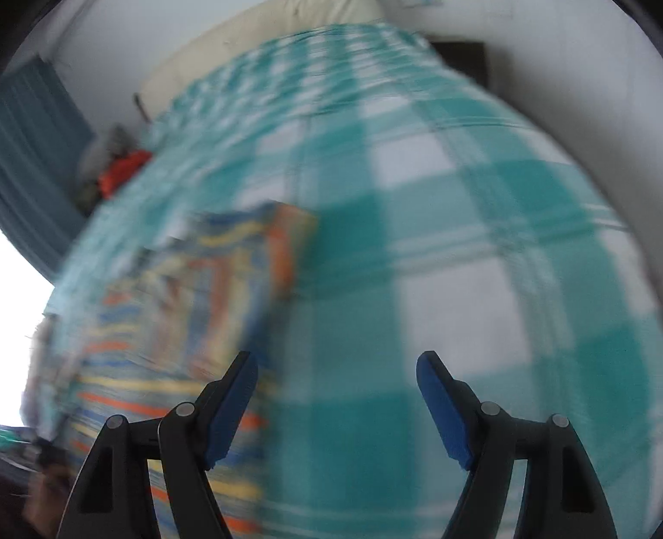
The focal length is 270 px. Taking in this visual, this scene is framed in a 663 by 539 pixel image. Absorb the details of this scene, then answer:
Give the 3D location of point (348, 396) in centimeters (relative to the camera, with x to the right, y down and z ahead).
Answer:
(1.0, 7.8, 14.9)

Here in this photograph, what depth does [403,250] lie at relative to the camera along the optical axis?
0.190 meters

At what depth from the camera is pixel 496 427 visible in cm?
5.7

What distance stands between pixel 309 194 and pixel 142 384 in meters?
0.274

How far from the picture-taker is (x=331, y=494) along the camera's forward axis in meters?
0.116

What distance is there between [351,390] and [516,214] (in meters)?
0.178

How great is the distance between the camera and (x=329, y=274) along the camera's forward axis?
0.671 ft

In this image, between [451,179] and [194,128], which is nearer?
[451,179]

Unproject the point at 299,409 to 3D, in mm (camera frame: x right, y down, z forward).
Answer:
(-22, 91, 156)

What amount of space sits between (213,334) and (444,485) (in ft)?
0.685

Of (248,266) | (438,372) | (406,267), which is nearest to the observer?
(438,372)

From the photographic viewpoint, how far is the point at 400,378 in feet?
0.470

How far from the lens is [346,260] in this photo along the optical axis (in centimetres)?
20.6

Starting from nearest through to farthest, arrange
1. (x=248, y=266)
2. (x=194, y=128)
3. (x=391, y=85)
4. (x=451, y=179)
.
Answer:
(x=451, y=179), (x=248, y=266), (x=391, y=85), (x=194, y=128)

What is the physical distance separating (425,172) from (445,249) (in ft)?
0.296

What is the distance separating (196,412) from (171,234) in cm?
36.5

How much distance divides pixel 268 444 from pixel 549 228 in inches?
10.12

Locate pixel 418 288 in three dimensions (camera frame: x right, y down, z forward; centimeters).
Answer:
(5.8, 1.2, 16.9)

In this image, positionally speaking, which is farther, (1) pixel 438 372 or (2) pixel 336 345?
(2) pixel 336 345

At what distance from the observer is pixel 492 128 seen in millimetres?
236

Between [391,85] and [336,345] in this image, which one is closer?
[336,345]

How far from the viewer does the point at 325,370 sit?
0.164m

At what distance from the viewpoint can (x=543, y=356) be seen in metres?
0.113
